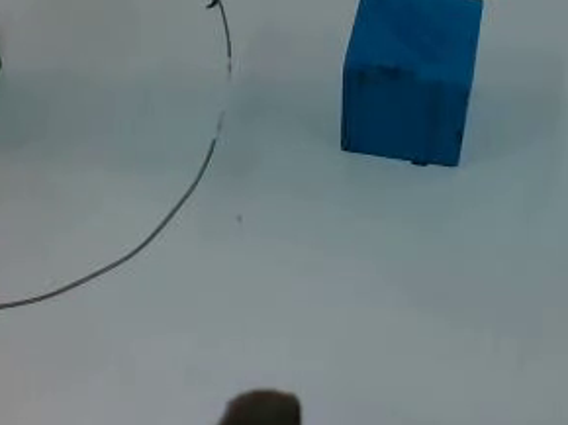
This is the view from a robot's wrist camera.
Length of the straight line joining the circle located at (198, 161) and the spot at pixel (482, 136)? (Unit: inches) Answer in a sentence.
The 3D distance between the circle located at (198, 161) and the spot at pixel (482, 136) comes to 4.7 inches.
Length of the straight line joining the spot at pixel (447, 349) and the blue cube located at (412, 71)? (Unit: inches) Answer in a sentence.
The 3D distance between the spot at pixel (447, 349) and the blue cube located at (412, 71) comes to 4.2 inches.
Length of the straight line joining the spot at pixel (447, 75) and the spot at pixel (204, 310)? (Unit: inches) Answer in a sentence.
The 3D distance between the spot at pixel (447, 75) and the spot at pixel (204, 310) comes to 5.0 inches.
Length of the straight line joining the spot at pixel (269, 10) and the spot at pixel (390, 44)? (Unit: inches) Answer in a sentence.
The 3D distance between the spot at pixel (269, 10) and the spot at pixel (390, 44) comes to 4.3 inches.
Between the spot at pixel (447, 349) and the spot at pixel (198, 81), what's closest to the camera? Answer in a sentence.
Of the spot at pixel (447, 349) and the spot at pixel (198, 81), the camera is closer to the spot at pixel (447, 349).
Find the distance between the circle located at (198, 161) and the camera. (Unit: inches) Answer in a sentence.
The depth of the circle located at (198, 161) is 19.5 inches.
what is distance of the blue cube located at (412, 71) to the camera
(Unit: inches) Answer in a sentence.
The blue cube located at (412, 71) lies at roughly 17.8 inches from the camera.
